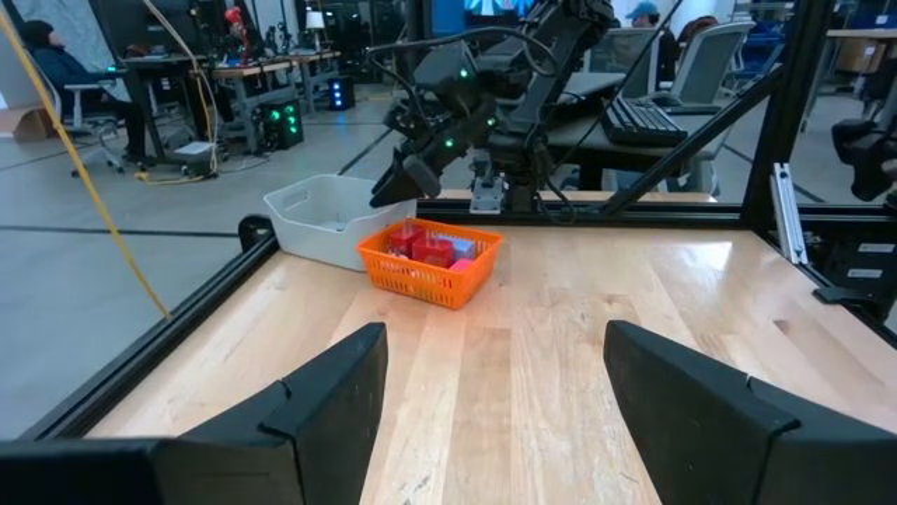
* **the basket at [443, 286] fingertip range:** 40 centimetres
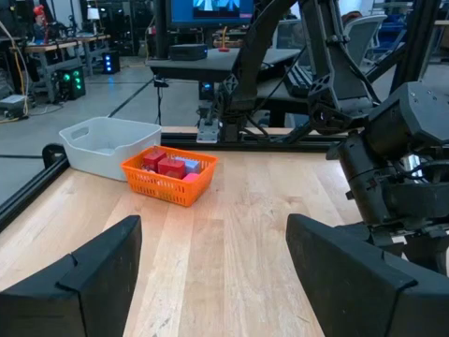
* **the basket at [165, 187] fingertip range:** 41 centimetres
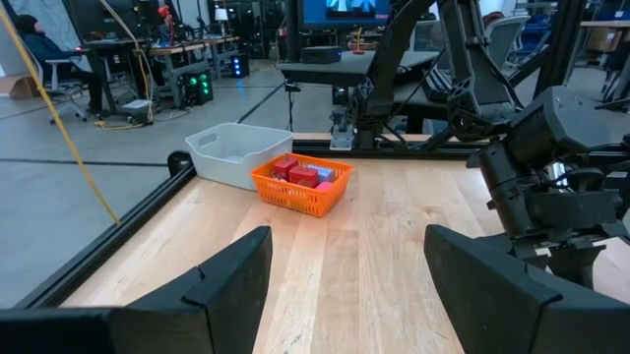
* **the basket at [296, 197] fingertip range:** 41 centimetres
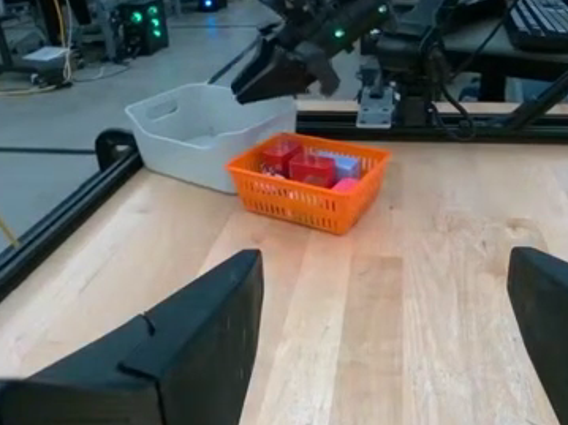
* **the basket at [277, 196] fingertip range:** 43 centimetres
